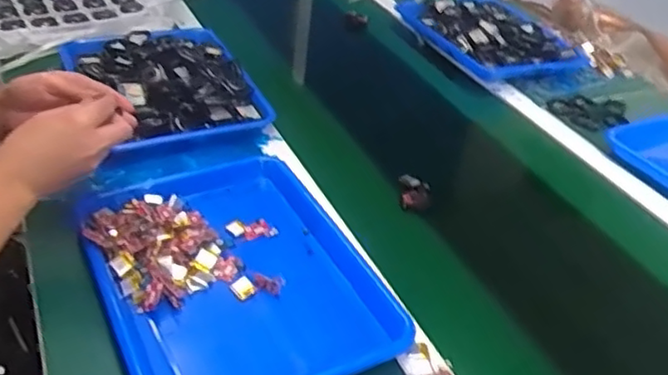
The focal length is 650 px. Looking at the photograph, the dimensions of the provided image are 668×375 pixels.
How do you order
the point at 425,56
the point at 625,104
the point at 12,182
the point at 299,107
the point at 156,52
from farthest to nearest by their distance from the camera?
the point at 299,107, the point at 425,56, the point at 625,104, the point at 156,52, the point at 12,182

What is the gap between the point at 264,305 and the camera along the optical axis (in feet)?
2.09

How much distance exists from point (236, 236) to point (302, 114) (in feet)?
2.98

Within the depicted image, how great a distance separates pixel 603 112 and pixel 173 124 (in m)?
0.67

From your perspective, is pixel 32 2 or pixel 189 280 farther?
pixel 32 2

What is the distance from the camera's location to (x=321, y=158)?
5.416 ft

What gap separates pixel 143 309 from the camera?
0.61 meters

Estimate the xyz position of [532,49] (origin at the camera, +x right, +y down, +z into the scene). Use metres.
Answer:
(0.343, -0.239, 1.117)

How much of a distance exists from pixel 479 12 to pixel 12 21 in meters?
0.81

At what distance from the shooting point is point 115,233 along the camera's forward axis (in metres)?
0.67

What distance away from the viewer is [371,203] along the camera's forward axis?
167.4 cm

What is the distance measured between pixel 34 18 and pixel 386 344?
813 mm

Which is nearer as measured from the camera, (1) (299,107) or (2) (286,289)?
(2) (286,289)

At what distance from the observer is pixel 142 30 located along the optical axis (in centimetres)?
104.6

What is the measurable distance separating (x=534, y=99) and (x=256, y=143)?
0.49m

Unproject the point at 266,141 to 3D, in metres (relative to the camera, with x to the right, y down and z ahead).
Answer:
(-0.092, -0.063, 0.879)

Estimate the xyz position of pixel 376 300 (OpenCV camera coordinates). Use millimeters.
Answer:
(41, 109, 624)

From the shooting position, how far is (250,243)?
699mm

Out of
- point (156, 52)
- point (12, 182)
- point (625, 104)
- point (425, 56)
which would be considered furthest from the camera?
point (425, 56)

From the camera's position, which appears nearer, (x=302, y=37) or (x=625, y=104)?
(x=625, y=104)

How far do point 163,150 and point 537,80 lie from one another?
633 mm

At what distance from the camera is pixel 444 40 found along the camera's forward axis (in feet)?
3.66

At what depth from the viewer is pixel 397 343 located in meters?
0.58
